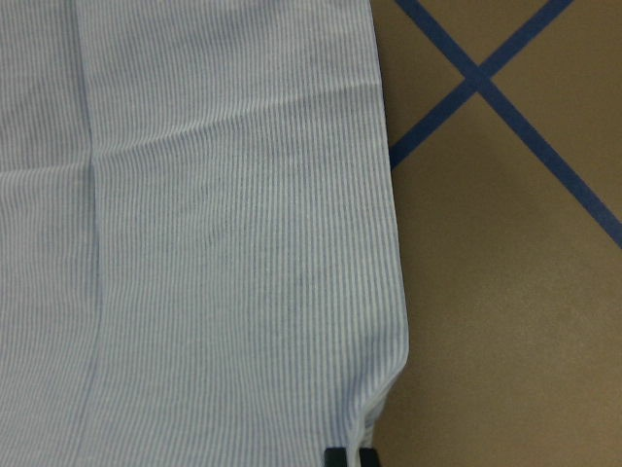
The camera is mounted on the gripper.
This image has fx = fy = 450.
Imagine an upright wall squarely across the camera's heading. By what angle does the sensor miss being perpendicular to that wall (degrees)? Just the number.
4
